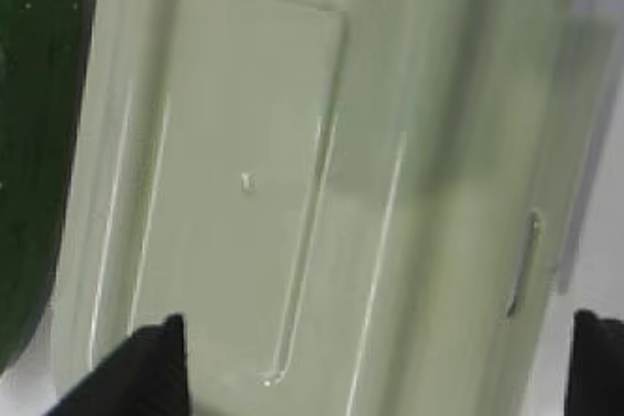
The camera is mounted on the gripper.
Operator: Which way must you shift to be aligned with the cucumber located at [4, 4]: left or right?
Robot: Left
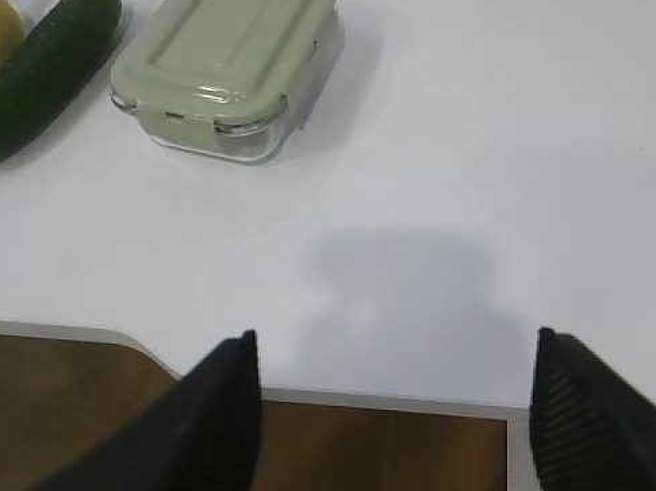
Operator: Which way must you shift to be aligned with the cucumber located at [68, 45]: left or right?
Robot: Left
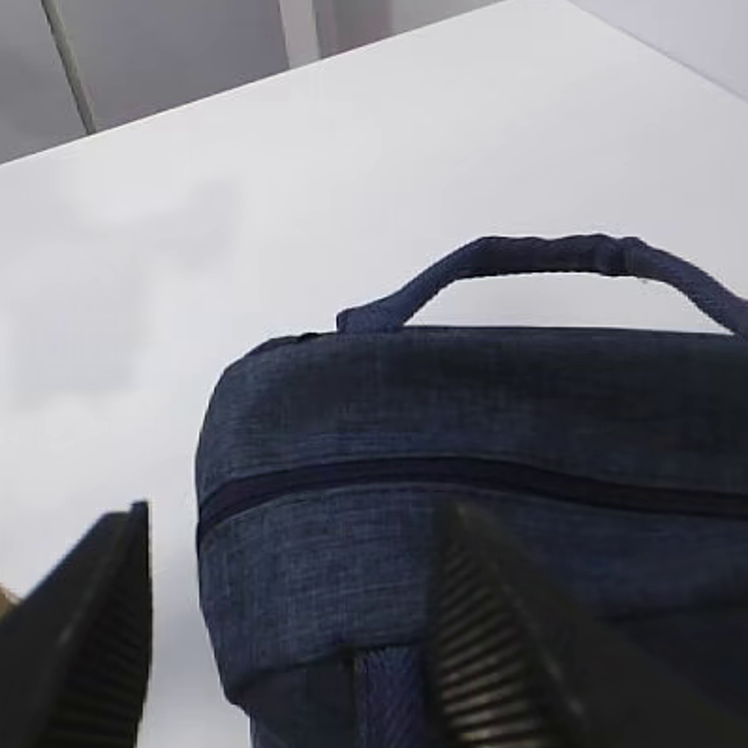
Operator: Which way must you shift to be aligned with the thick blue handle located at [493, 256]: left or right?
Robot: Right
